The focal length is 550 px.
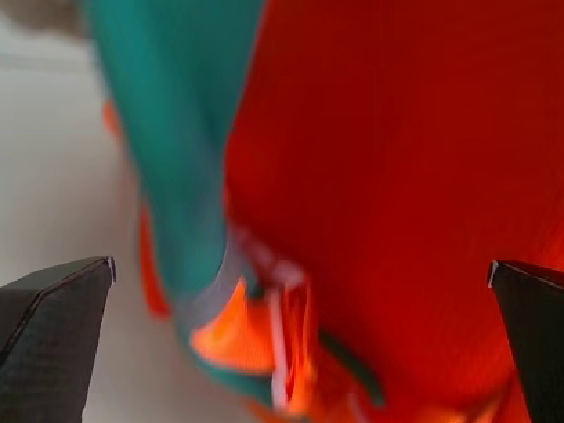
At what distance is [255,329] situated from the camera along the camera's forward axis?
0.451 ft

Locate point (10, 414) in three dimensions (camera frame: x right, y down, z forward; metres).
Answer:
(-0.032, 0.024, 0.061)

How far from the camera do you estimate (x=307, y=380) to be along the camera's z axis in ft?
0.481

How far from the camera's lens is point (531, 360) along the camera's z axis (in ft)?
0.293

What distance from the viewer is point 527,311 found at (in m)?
0.090

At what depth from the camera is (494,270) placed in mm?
98

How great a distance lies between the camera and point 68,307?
0.081 meters

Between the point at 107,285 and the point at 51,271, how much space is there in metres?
0.013

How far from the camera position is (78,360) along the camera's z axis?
8.6 cm

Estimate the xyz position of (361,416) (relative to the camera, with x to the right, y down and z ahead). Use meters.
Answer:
(0.021, 0.055, 0.144)

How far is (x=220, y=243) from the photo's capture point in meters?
0.121

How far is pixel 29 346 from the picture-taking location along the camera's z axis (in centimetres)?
6.7

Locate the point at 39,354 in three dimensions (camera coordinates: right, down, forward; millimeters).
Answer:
(-32, 19, 69)
